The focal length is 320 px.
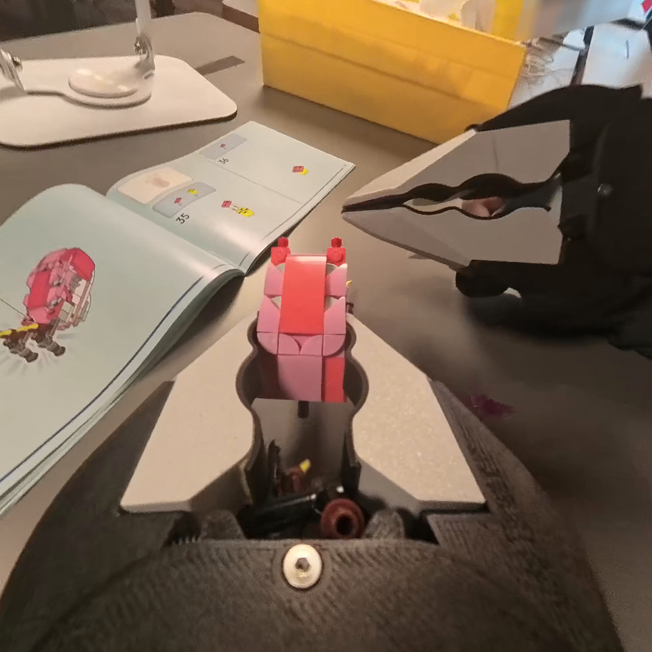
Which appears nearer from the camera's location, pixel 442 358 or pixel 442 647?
pixel 442 647

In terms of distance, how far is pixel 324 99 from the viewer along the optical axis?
410 millimetres

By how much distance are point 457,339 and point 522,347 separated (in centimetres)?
4.8

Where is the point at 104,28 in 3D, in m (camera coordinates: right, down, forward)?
(-0.294, -0.391, 0.437)

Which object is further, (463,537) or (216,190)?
(216,190)

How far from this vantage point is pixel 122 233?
0.636 ft

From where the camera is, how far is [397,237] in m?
0.159

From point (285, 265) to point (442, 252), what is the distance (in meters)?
0.078

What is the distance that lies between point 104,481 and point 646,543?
0.800 ft

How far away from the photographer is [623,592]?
14.8 cm

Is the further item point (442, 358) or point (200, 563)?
point (442, 358)

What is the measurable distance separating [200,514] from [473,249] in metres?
0.152

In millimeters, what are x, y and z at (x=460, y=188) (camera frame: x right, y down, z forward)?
(62, -63, 159)

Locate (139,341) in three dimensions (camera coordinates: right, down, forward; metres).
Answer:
(-0.100, 0.009, 0.166)

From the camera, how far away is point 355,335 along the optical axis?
117 millimetres

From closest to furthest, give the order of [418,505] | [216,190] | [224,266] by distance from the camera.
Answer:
[418,505]
[224,266]
[216,190]

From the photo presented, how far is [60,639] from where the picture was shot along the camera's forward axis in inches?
1.49

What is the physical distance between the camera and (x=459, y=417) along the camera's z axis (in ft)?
0.273

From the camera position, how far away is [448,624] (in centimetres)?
4.3

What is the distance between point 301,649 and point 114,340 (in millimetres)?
171

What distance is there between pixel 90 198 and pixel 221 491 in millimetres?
228

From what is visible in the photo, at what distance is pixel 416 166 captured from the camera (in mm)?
154

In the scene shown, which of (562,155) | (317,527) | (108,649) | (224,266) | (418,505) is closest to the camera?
(108,649)
